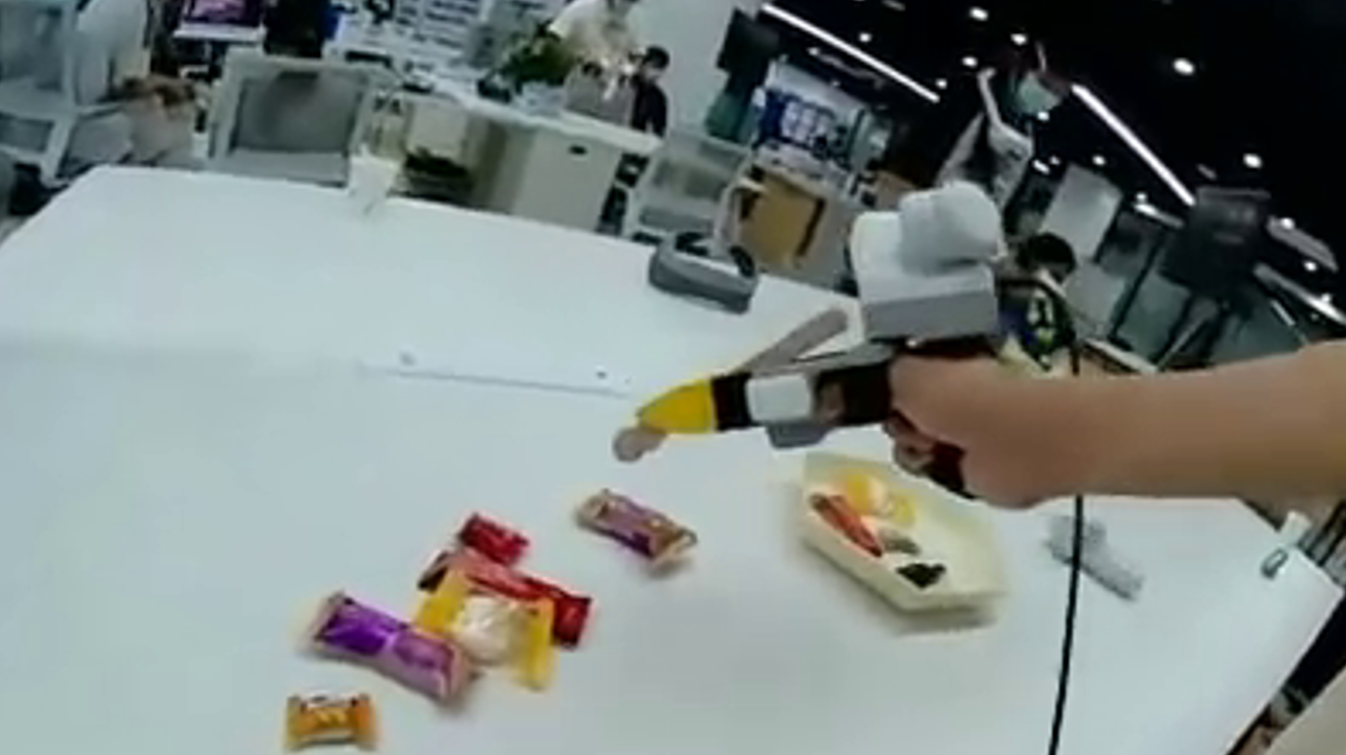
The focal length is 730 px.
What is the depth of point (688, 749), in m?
0.349
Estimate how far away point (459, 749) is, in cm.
29.3
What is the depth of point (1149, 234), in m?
5.044
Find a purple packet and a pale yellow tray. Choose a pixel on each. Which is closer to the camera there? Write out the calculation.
Purple packet: pixel (350, 630), depth ≈ 30.2 cm
Pale yellow tray: pixel (948, 527), depth ≈ 67.9 cm
Depths: 30.2 < 67.9
Answer: purple packet
